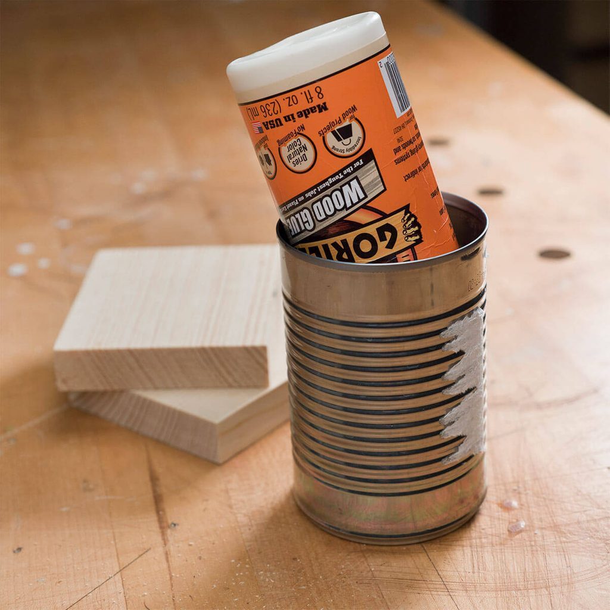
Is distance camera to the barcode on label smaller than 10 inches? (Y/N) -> N
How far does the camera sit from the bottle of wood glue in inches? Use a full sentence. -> The depth of the bottle of wood glue is 17.6 inches.
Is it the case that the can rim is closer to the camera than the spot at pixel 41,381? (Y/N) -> Y
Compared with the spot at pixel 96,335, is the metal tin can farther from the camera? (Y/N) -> N
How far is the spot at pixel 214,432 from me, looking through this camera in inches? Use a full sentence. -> The range from the camera to the spot at pixel 214,432 is 21.8 inches.
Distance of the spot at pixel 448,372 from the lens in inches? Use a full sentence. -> In this image, the depth of the spot at pixel 448,372 is roughly 18.8 inches.
